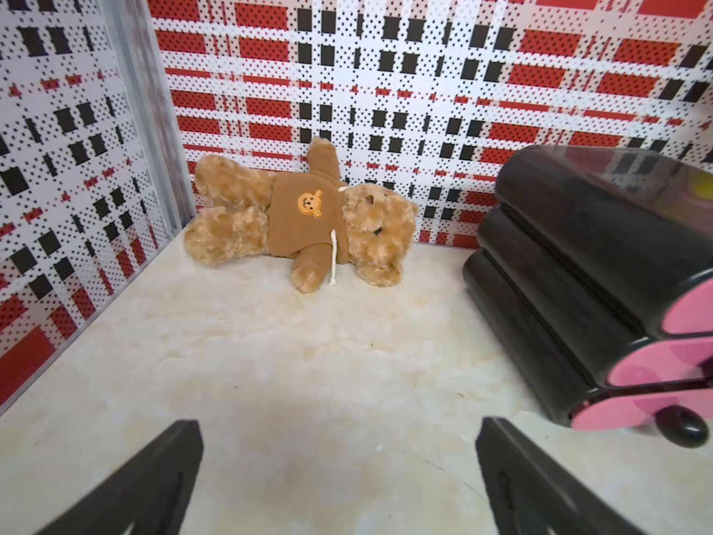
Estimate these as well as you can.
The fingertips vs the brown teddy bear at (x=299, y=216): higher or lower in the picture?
In the picture, the fingertips appear lower than the brown teddy bear at (x=299, y=216).
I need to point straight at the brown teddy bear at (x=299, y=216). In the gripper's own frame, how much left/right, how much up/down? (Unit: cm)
It's 4.8 centimetres to the left and 3.8 centimetres down in the gripper's frame.
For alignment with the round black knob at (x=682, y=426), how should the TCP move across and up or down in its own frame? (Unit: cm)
Aligning the claw with the round black knob at (x=682, y=426) in the gripper frame takes 27.5 centimetres to the right and 12.7 centimetres down.
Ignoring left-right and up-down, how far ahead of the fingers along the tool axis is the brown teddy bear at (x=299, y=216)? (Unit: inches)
Around 12.4 inches to go.
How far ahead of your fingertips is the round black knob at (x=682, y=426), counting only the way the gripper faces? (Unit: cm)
9.4 centimetres from the fingertips.
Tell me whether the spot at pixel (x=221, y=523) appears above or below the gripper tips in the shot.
The spot at pixel (x=221, y=523) appears below the gripper tips in the shot.
